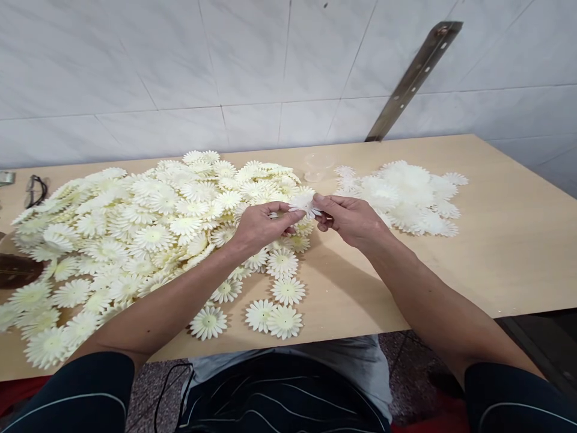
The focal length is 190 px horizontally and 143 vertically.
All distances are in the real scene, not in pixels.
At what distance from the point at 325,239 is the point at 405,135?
22.70 inches

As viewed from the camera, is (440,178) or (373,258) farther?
(440,178)

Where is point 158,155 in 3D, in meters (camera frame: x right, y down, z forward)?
(-0.396, -0.247, 0.521)

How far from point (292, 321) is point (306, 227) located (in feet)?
0.71

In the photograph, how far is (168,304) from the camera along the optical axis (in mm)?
221

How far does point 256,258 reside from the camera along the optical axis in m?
0.34

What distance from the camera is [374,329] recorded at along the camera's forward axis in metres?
0.32

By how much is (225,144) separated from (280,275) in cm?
50.8

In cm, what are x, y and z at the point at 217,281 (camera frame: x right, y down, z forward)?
(-10.7, 13.0, 26.6)

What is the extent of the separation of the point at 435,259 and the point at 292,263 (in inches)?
10.82

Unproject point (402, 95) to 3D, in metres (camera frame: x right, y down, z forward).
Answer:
(0.283, -0.407, 0.528)

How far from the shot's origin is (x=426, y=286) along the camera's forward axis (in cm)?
27.9

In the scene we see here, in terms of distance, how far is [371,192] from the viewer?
1.343ft

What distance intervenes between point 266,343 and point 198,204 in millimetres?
317

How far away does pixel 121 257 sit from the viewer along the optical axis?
0.916ft

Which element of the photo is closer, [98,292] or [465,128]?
[98,292]

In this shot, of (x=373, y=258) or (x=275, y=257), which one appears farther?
(x=275, y=257)

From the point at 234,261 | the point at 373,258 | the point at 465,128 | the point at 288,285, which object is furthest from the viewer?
the point at 465,128

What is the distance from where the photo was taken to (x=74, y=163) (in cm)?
45.8

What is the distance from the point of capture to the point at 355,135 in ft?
2.07

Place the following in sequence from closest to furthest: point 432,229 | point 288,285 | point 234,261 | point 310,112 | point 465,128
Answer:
point 234,261, point 288,285, point 432,229, point 310,112, point 465,128

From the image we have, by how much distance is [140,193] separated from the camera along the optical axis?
28.5 cm

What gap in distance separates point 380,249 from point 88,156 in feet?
2.57
